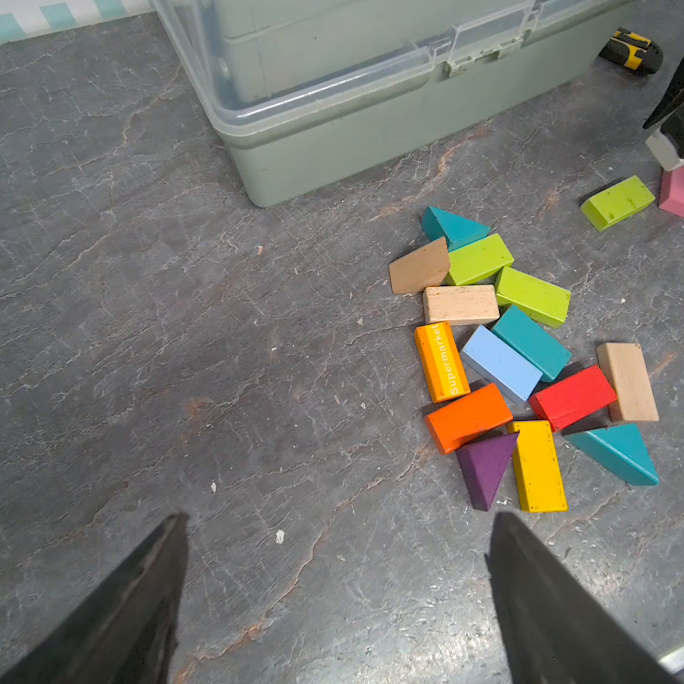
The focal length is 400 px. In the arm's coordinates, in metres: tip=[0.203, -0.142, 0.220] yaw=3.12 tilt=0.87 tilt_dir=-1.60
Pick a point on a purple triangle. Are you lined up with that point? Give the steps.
Purple triangle: pixel (483, 457)
Where the gripper would land if lowered straight down: (332, 516)
Error right in the image ≈ 0.106 m
Error up in the image ≈ 0.036 m
Image right, in the arm's axes = (cos(yaw), sin(yaw)) = (cos(3.12), sin(3.12)) = (-1.000, 0.022)
Image up, in the arm's axes = (-sin(yaw), cos(yaw)) = (-0.022, -1.000)
Move = error right × image right + error up × image up = 0.106 × (-1.000, 0.022) + 0.036 × (-0.022, -1.000) = (-0.107, -0.034) m
Target = tip + move = (0.203, -0.142) + (-0.107, -0.034) = (0.096, -0.176) m
Distance to move = √((-0.107)² + (-0.034)²) = 0.112 m
Lined up (within 0.02 m)? 0.112 ≥ 0.02, so no
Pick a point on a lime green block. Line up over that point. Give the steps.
Lime green block: pixel (625, 199)
Where the gripper would land if lowered straight down: (332, 516)
Error right in the image ≈ 0.278 m
Error up in the image ≈ 0.257 m
Image right, in the arm's axes = (cos(yaw), sin(yaw)) = (cos(3.12), sin(3.12)) = (-1.000, 0.022)
Image up, in the arm's axes = (-sin(yaw), cos(yaw)) = (-0.022, -1.000)
Move = error right × image right + error up × image up = 0.278 × (-1.000, 0.022) + 0.257 × (-0.022, -1.000) = (-0.284, -0.251) m
Target = tip + move = (0.203, -0.142) + (-0.284, -0.251) = (-0.081, -0.393) m
Distance to move = √((-0.284)² + (-0.251)²) = 0.379 m
Already lined up (within 0.02 m)? 0.379 ≥ 0.02, so no
